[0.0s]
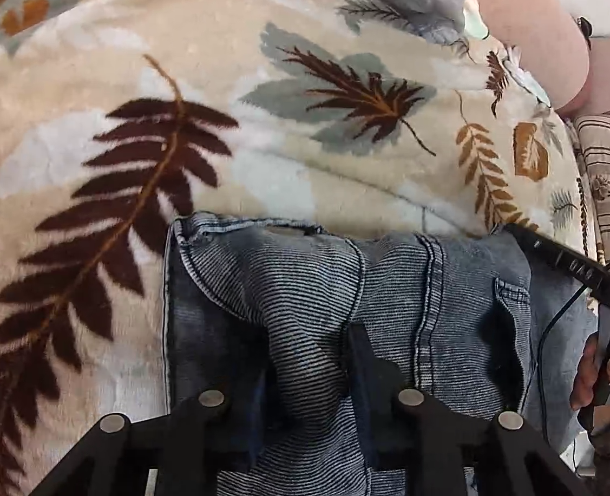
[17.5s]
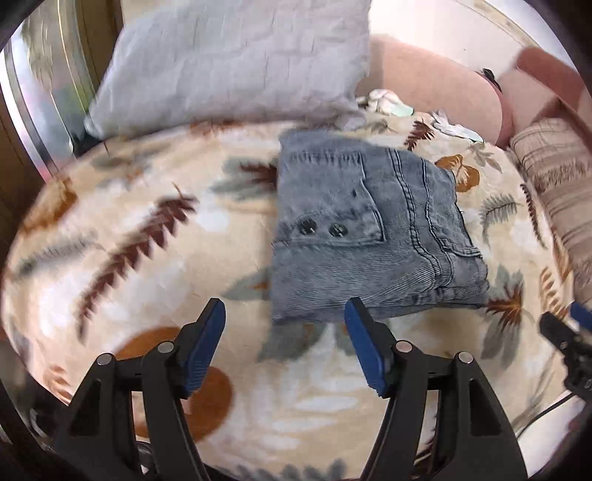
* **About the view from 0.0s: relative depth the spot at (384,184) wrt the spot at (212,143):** 2 in
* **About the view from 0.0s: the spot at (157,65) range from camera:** 6 in
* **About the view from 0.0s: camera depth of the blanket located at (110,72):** 5 in
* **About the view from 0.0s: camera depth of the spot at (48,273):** 4 in
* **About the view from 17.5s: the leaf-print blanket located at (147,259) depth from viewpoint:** 8 in
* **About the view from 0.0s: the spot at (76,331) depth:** 4 in
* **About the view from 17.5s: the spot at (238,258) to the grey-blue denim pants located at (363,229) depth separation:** 2 in
